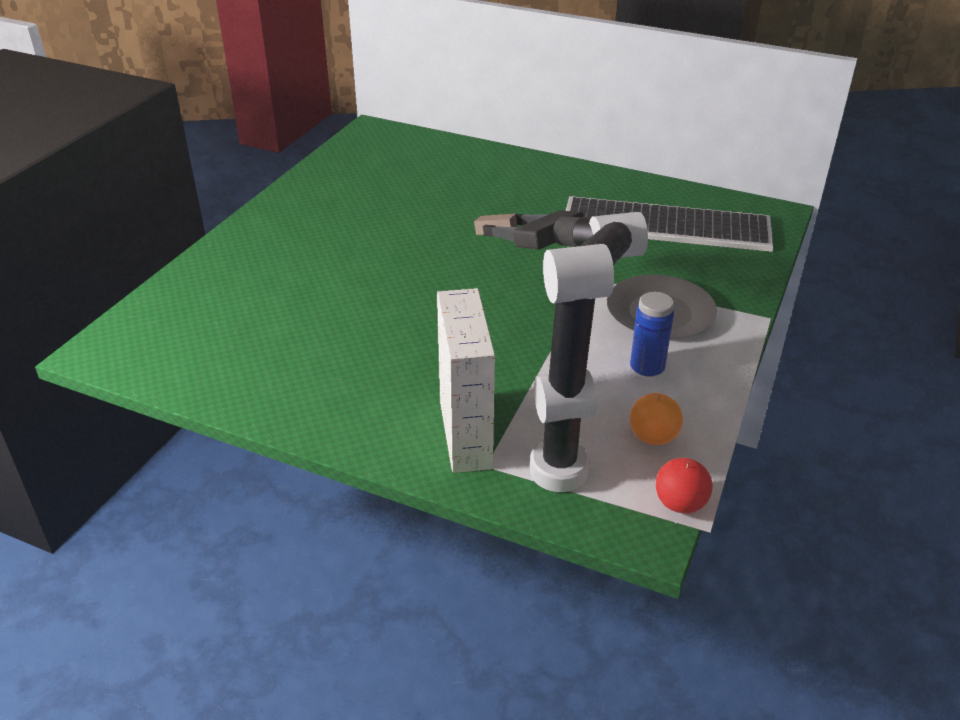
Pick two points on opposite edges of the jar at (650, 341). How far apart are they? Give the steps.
Physical size ≈ 14.7 cm
Edges: (645, 375), (658, 292)
Size in the image = √((658 − 645)² + (375 − 292)²) = 84 px
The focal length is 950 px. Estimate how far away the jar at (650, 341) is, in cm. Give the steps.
Depth = focal length × physical size ÷ size in the image = 950 × 14.7 ÷ 84 = 166.2 cm
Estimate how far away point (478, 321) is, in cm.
139.1
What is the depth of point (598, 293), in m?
1.207
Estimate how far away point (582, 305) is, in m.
1.223
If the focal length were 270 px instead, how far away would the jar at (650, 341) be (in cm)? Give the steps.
Depth = focal length × physical size ÷ size in the image = 270 × 14.7 ÷ 84 = 47.2 cm
